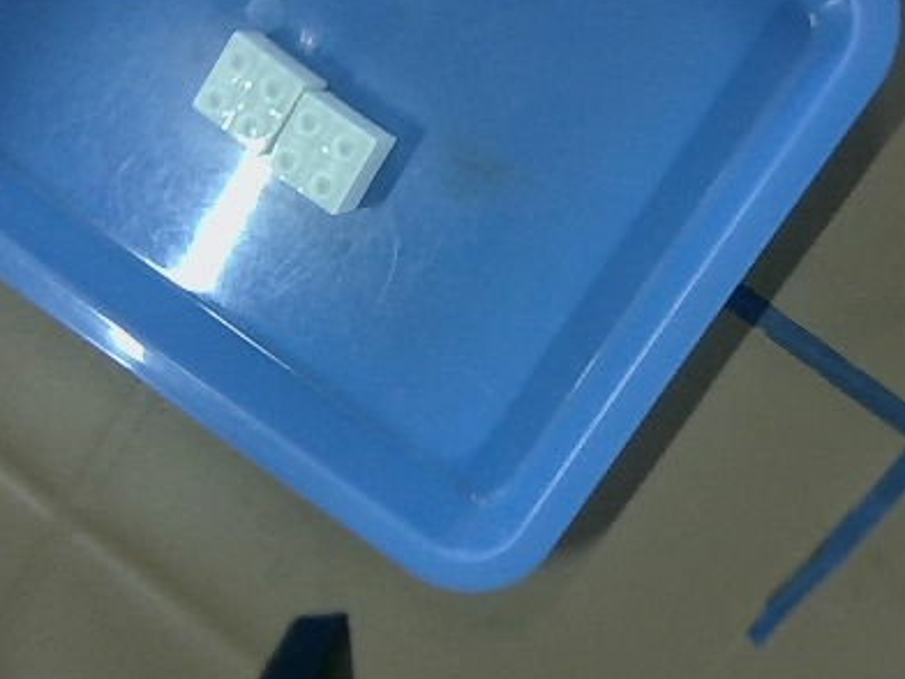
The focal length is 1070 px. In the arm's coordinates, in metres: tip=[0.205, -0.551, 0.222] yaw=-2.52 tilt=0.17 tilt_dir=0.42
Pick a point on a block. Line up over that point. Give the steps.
Block: at (328, 153)
Going straight down, the gripper lands at: (734, 357)
Offset right in the image ≈ -0.141 m
Offset up in the image ≈ 0.075 m
Image right, in the arm's axes = (cos(yaw), sin(yaw)) = (cos(-2.52), sin(-2.52)) = (-0.813, -0.582)
Image up, in the arm's axes = (-sin(yaw), cos(yaw)) = (0.582, -0.813)
Move = offset right × image right + offset up × image up = -0.141 × (-0.813, -0.582) + 0.075 × (0.582, -0.813) = (0.158, 0.021) m
Target = tip + move = (0.205, -0.551) + (0.158, 0.021) = (0.363, -0.530) m
Distance to move = √(0.158² + 0.021²) = 0.159 m
Lined up before moving (within 0.02 m)? 0.159 ≥ 0.02, so no
